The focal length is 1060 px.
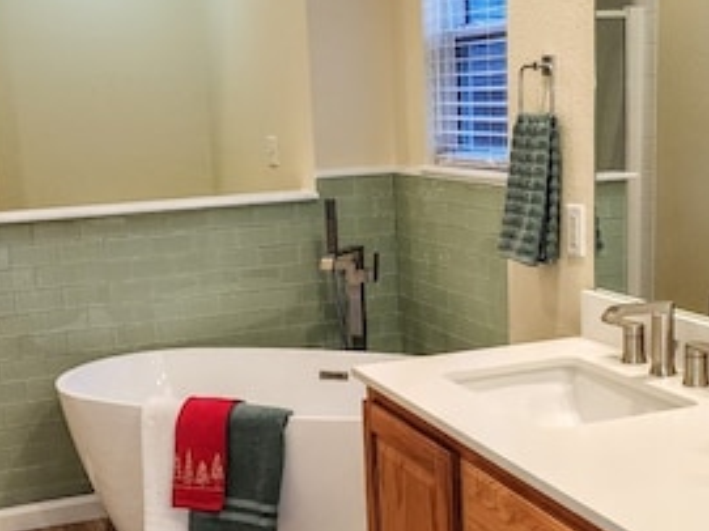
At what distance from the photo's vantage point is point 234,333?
3.96m

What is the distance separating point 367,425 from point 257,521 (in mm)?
986

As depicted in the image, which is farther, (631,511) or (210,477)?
(210,477)

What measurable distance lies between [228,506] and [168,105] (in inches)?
114

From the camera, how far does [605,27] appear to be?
2307 mm

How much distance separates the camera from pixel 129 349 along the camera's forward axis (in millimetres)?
3812

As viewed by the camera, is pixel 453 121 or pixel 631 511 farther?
pixel 453 121

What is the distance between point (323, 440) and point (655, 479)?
1.59 m

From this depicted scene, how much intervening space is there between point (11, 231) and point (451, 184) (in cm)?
151

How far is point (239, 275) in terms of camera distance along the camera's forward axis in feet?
13.0

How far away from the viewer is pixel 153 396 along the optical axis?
371cm

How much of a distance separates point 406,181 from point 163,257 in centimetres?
96

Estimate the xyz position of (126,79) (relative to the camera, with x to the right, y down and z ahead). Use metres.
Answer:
(-1.14, -0.93, 5.39)

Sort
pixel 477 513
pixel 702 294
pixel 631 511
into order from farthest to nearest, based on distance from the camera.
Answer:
pixel 702 294, pixel 477 513, pixel 631 511

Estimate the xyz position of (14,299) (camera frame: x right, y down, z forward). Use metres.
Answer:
(-1.16, 0.12, 3.66)

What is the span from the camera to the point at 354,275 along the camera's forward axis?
3.92m

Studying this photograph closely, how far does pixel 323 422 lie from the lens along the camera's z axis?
3006 millimetres

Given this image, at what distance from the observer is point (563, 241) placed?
2531 millimetres

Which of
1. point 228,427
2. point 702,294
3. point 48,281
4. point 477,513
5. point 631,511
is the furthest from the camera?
point 48,281

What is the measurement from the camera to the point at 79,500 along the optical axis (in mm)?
3865

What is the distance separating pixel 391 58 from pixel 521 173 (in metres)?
1.62

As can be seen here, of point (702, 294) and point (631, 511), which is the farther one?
point (702, 294)

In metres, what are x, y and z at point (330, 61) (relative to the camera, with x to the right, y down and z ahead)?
(-0.09, -0.77, 4.03)
